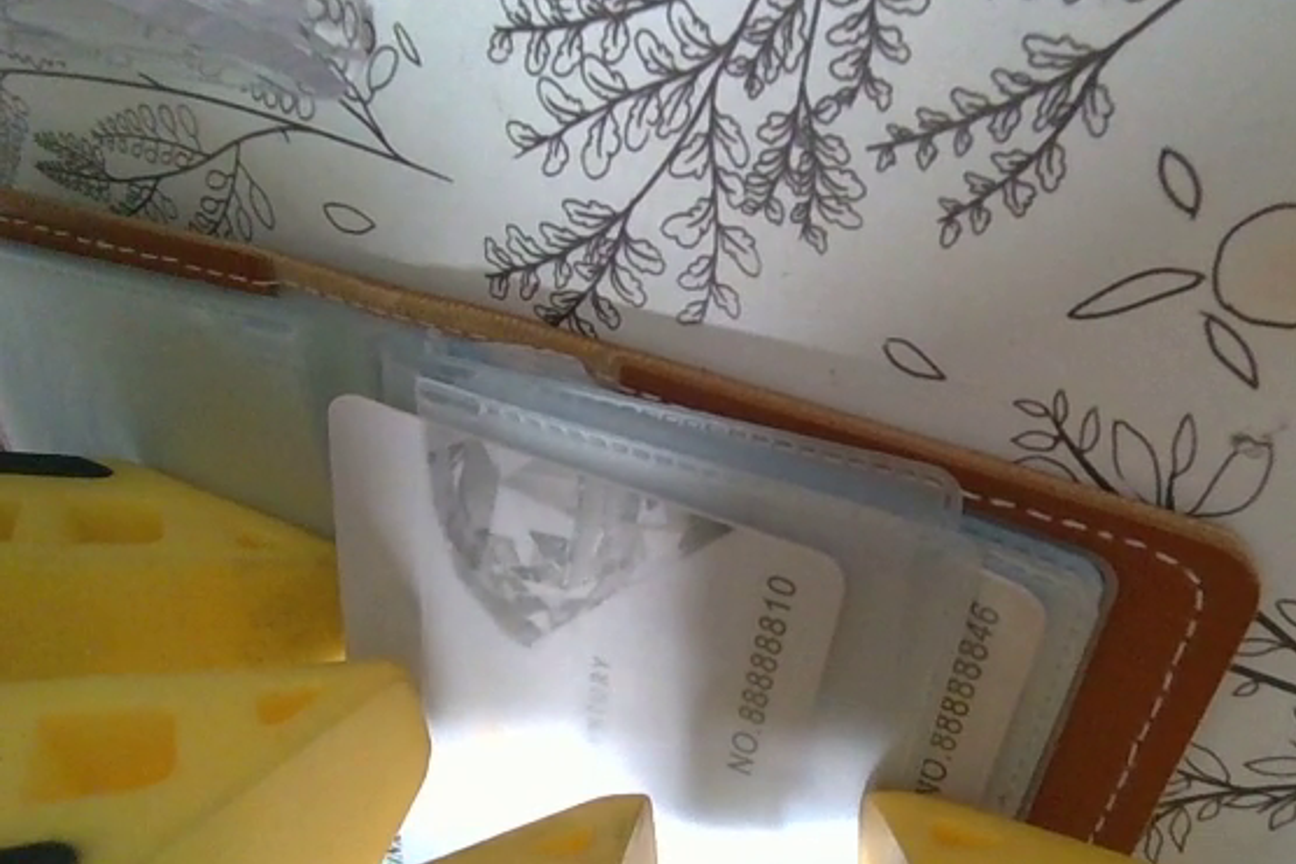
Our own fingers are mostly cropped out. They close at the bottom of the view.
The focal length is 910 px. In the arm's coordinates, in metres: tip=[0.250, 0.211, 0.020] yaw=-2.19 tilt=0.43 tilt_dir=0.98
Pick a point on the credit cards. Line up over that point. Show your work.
Credit cards: at (747, 650)
Spot straight below the gripper: (772, 818)
Offset right in the picture ~ -0.003 m
Offset up in the picture ~ 0.021 m
Picture right, in the arm's axes = (cos(yaw), sin(yaw)) = (cos(-2.19), sin(-2.19)) = (-0.580, -0.814)
Picture up, in the arm's axes = (-sin(yaw), cos(yaw)) = (0.814, -0.580)
Move = offset right * picture right + offset up * picture up = -0.003 * (-0.580, -0.814) + 0.021 * (0.814, -0.580) = (0.019, -0.010) m
New position = tip + move = (0.250, 0.211) + (0.019, -0.010) = (0.269, 0.201) m
Length of the move = sqrt(0.019**2 + (-0.010)**2) = 0.021 m
Lined up already (within 0.02 m)? 0.021 >= 0.02, so no
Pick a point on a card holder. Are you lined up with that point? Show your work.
Card holder: at (1120, 604)
Spot straight below the gripper: (772, 818)
Offset right in the picture ~ 0.029 m
Offset up in the picture ~ 0.030 m
Picture right, in the arm's axes = (cos(yaw), sin(yaw)) = (cos(-2.19), sin(-2.19)) = (-0.580, -0.814)
Picture up, in the arm's axes = (-sin(yaw), cos(yaw)) = (0.814, -0.580)
Move = offset right * picture right + offset up * picture up = 0.029 * (-0.580, -0.814) + 0.030 * (0.814, -0.580) = (0.008, -0.041) m
New position = tip + move = (0.250, 0.211) + (0.008, -0.041) = (0.258, 0.170) m
Length of the move = sqrt(0.008**2 + (-0.041)**2) = 0.042 m
Lined up (within 0.02 m)? 0.042 >= 0.02, so no
